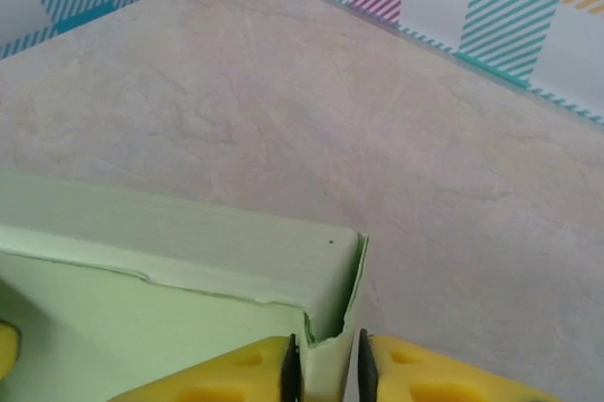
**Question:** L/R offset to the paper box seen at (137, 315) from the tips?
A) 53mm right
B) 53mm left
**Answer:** B

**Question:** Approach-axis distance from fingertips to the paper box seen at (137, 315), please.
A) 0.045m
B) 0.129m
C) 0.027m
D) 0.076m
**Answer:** C

